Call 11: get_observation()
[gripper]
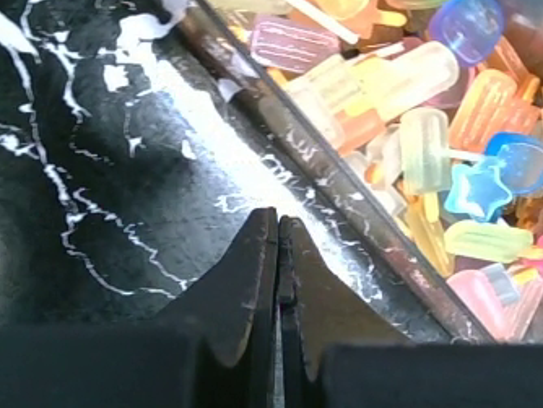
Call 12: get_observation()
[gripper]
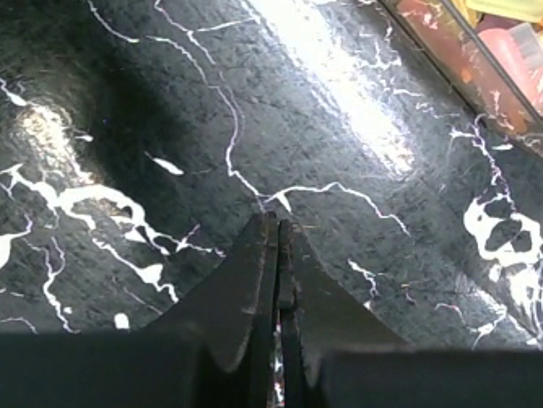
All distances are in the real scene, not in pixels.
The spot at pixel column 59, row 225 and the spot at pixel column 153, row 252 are 3.2 cm apart.
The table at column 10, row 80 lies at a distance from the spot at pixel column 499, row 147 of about 17.1 cm.
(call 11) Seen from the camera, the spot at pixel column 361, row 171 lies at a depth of 18.9 cm.
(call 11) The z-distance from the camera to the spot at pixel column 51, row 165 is 18.2 cm.
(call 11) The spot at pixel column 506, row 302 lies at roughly 21.8 cm from the camera.
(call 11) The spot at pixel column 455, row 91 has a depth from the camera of 19.6 cm.
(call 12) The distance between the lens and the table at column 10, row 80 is 18.8 cm.
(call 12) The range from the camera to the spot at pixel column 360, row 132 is 21.9 cm.
